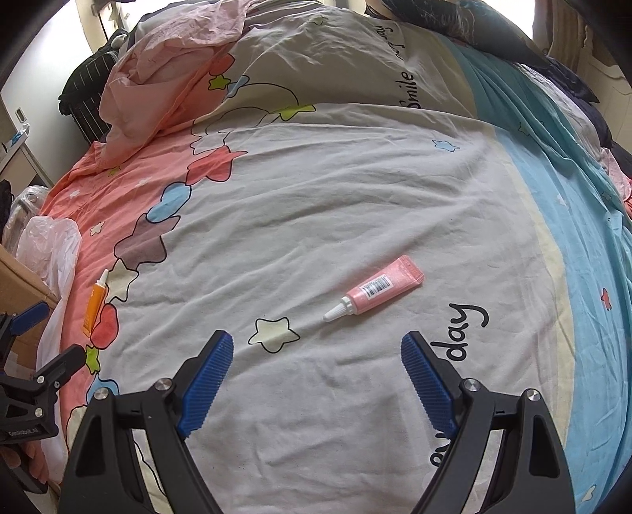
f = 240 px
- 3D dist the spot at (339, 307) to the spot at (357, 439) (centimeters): 8.3
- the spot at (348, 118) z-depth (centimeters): 26.8
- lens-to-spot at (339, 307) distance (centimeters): 14.9
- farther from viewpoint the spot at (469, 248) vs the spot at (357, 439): spot at (469, 248)
